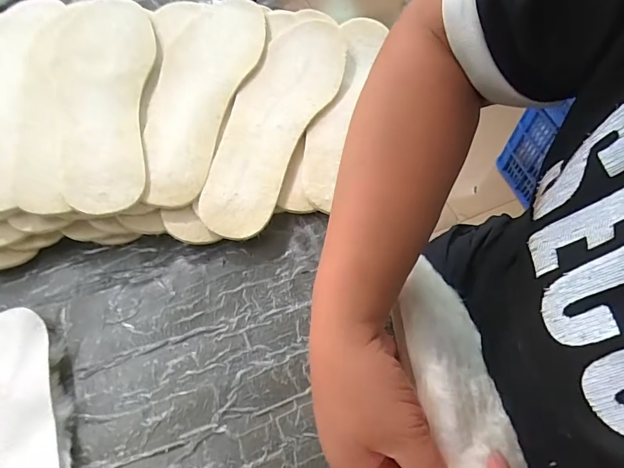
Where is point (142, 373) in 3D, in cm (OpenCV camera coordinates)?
(-13.2, 10.8, 32.3)

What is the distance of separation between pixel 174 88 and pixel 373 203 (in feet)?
0.86

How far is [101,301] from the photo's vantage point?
0.35 m

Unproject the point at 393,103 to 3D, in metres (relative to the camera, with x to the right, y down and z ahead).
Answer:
(0.049, -0.079, 0.252)

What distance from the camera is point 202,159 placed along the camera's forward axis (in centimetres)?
37.4

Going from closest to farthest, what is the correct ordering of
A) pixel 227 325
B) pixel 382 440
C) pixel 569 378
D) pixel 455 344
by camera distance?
pixel 569 378 < pixel 382 440 < pixel 455 344 < pixel 227 325

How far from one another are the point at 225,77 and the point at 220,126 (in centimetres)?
6.0

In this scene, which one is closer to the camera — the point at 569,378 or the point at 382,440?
the point at 569,378

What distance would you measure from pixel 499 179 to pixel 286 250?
4.045 feet

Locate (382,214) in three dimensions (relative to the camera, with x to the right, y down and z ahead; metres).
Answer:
(0.043, -0.012, 0.251)

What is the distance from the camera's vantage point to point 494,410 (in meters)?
0.27

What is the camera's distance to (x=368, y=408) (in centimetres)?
22.2

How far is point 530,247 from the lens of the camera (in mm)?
228

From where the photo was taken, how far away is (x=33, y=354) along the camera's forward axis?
0.31 m

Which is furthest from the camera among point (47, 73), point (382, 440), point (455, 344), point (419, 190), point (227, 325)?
point (47, 73)

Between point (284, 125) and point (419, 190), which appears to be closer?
point (419, 190)

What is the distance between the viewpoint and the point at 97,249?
0.37m

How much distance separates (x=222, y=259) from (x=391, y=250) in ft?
0.56

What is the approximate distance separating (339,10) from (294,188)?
1.99 m

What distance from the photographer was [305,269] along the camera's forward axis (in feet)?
1.18

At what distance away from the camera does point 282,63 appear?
0.44m

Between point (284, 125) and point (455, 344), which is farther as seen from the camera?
point (284, 125)

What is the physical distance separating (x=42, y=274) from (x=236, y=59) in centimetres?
27.6
